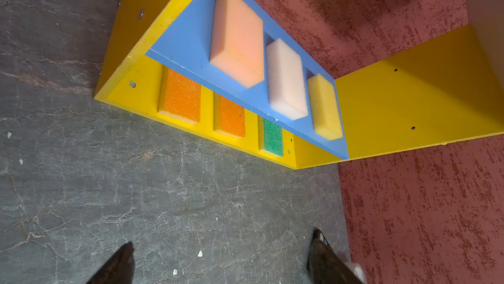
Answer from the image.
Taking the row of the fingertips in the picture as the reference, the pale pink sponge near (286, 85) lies above it.
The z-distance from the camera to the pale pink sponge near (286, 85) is 343 millimetres.
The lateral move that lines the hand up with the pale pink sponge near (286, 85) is 101 millimetres to the right.
